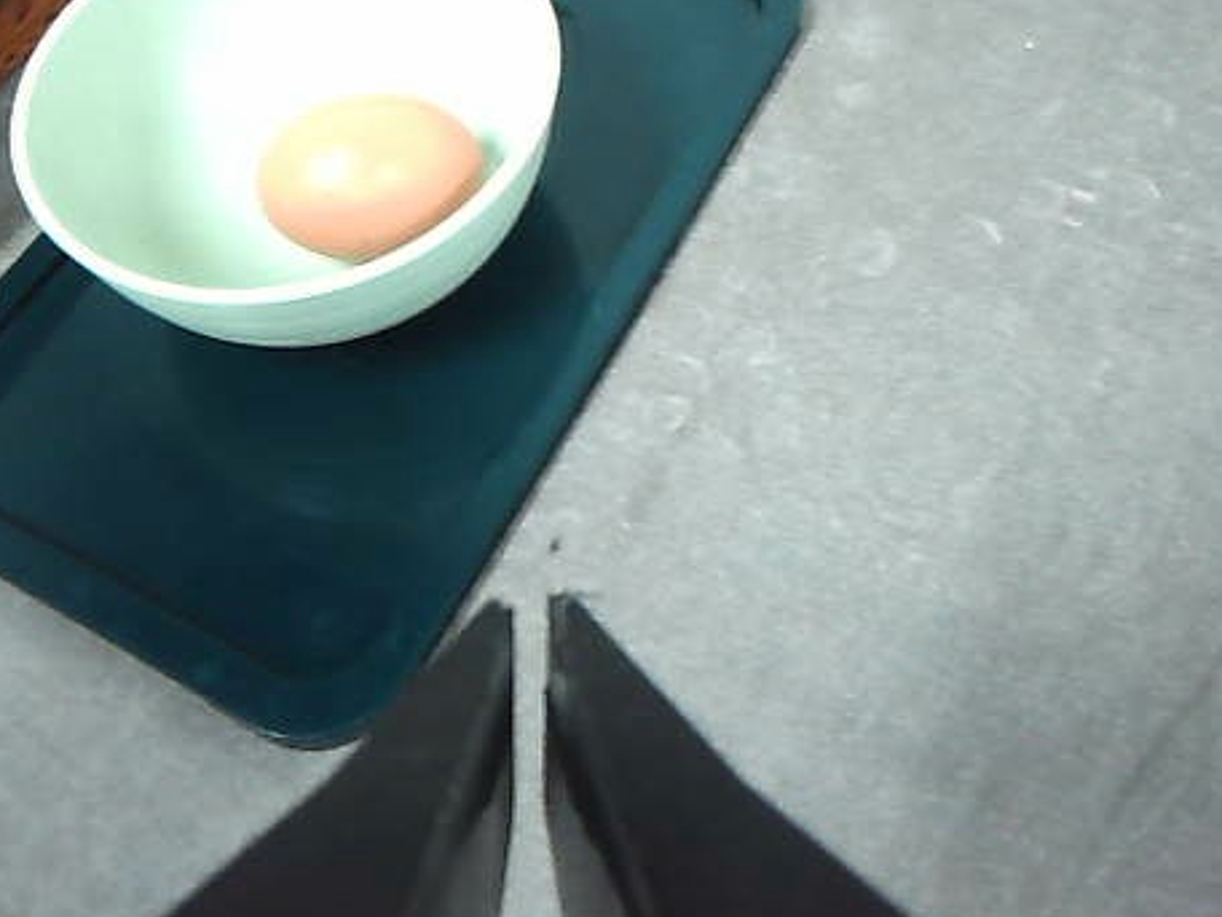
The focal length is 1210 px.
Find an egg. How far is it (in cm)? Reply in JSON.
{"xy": [368, 172], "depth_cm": 29.9}
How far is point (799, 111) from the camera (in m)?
0.35
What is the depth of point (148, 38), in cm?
32.5
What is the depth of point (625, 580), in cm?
28.5
